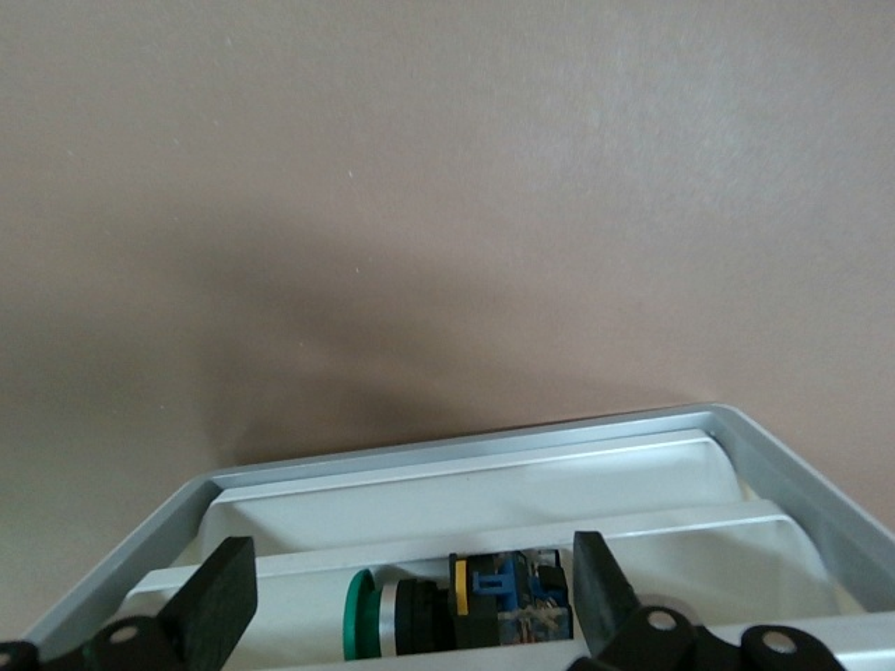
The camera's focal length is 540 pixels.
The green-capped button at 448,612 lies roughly 35 mm from the fingertips.
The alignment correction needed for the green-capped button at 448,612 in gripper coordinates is 9 mm to the right and 31 mm down.
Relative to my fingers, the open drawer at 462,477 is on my right.
